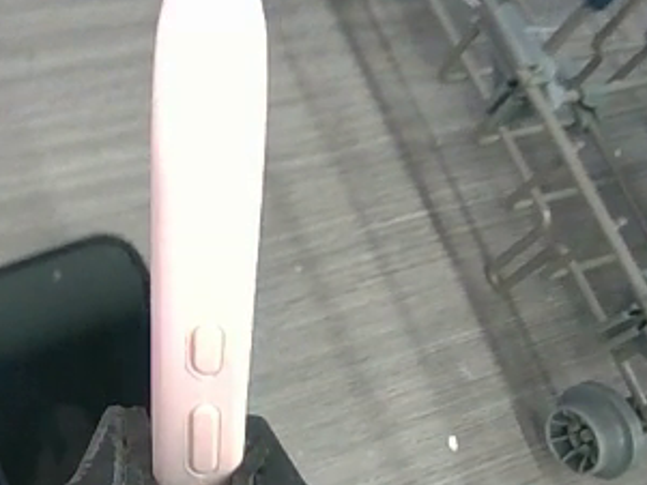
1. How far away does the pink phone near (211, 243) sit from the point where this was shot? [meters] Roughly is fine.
0.09
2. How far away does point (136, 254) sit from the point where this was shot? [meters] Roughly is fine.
0.29
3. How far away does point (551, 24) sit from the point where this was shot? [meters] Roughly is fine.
0.37
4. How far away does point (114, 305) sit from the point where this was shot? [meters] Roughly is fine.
0.28
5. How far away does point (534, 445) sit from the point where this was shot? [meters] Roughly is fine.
0.33
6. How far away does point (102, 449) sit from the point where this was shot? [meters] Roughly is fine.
0.12
